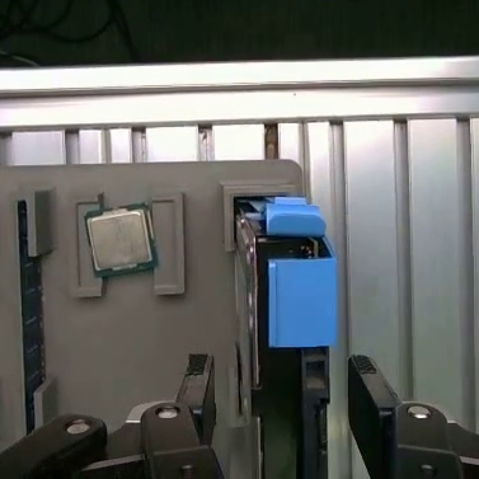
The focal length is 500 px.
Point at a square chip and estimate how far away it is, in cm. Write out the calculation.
Position in the image: (118, 231)
Edges: (116, 209), (126, 273)
Apparent span = √((126 − 116)² + (273 − 209)²) = 65 px
True span ≈ 3.7 cm
Depth = focal length × true span / apparent span = 500 × 3.7 / 65 = 28.5 cm
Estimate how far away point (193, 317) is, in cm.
29.8
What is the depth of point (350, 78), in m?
0.31
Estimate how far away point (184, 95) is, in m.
0.30
